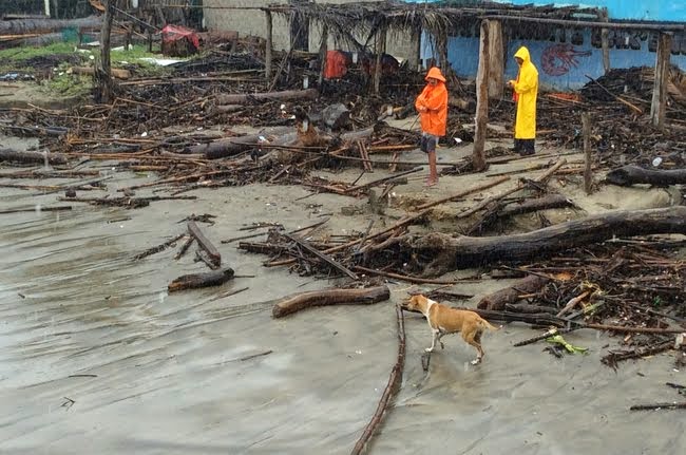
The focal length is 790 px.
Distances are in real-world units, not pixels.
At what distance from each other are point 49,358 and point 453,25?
15105mm

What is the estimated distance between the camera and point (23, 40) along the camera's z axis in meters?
30.7

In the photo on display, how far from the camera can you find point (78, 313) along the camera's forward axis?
8.47 meters

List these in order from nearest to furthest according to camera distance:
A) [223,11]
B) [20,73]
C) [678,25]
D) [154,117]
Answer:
[678,25] < [154,117] < [20,73] < [223,11]

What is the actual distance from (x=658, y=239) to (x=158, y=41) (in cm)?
2592

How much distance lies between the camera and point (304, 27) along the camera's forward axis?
25016 mm

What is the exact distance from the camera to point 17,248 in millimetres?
10703

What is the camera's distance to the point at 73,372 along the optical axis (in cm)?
709

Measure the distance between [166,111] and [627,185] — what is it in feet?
41.9

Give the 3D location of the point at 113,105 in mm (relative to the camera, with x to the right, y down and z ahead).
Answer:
(-5905, -3149, 20375)

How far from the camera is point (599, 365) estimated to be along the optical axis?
6.82m

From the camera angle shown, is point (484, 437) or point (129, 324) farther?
point (129, 324)

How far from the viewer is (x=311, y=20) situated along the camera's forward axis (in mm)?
23547

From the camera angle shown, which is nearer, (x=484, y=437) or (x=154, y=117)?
(x=484, y=437)

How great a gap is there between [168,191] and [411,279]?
6.05 meters

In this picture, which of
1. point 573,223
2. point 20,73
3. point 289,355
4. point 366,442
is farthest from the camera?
point 20,73

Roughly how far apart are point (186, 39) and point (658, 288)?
24.0m

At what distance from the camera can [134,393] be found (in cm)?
670

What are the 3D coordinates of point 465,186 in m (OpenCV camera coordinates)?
(1.89, -0.63, 12.15)

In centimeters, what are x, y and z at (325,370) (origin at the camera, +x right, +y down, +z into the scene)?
(-16, 127, 708)

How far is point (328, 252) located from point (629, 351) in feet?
12.7

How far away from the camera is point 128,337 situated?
783cm

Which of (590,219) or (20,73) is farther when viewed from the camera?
(20,73)
